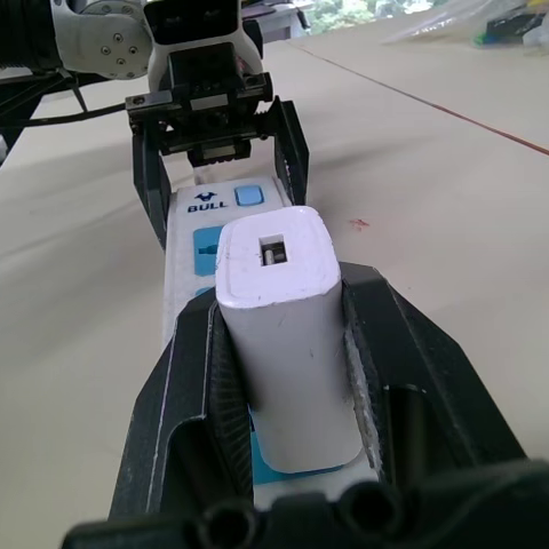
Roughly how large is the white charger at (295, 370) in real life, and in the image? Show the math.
Real size ~ 5.7 cm
Edges: (264, 212), (315, 470)
Apparent size = sqrt((315 - 264)**2 + (470 - 212)**2) = 263 px
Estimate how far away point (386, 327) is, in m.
0.07
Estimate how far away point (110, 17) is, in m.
0.26
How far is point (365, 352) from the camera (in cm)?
6.6
